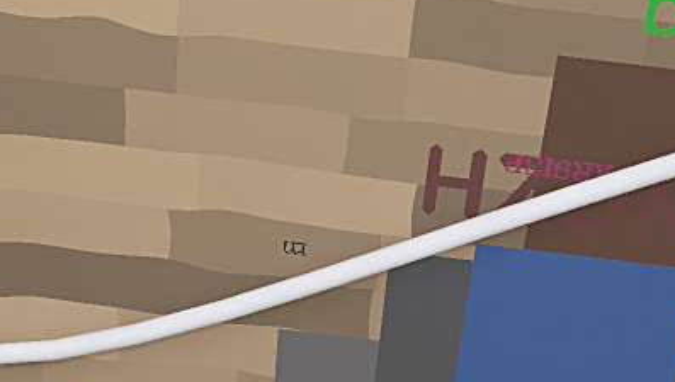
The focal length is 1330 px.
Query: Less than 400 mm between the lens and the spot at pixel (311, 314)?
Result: Yes
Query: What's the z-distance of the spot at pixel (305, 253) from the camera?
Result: Around 251 mm.
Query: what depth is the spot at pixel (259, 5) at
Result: 227 mm or so.
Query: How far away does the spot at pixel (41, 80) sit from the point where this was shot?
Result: Somewhere near 239 mm.
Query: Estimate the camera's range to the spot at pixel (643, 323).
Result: Maybe 251 mm.
